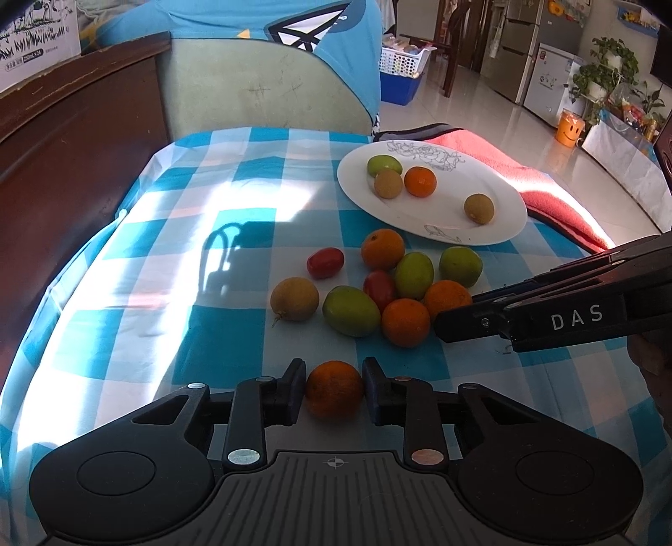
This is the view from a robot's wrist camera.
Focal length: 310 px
Q1. in the picture how much farther away the surface at (603, 352) is than the small orange at (333, 390)
A1. About 0.057 m.

Q2. Find the distance between the checked cloth at (137, 327) and the camera.
A2. The depth is 0.186 m.

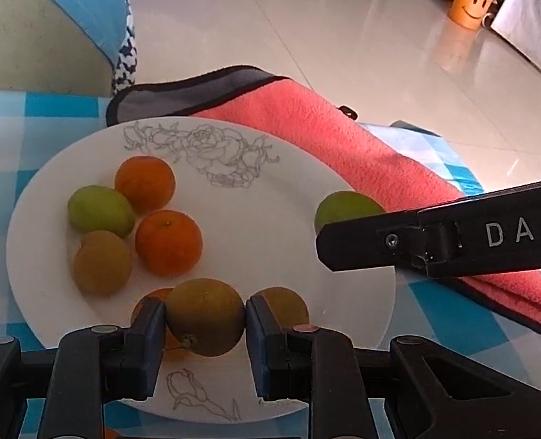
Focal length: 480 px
Q3. in the picture how much farther away the white plate at (344, 296) is than the brownish-green fruit at (206, 315)
A3. About 0.105 m.

Q4. Find the distance between the oranges at (169, 243) and the camera.
A4. The depth is 0.222 m.

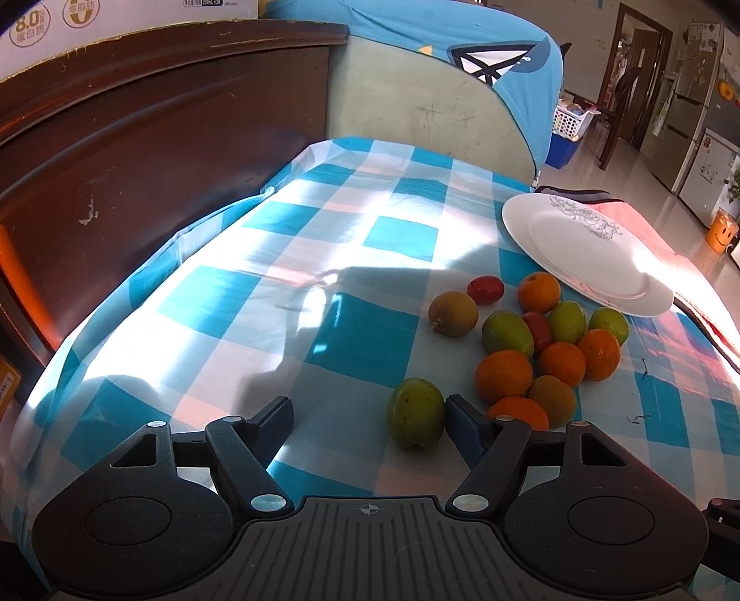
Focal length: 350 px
Q5. in the picture how much farther away the blue cover at (409, 29) is than the dark wooden headboard at (152, 153)
A5. About 0.150 m.

Q6. Find the distance between the surface at (278, 61) and the camera.
A6. The depth is 0.261 m.

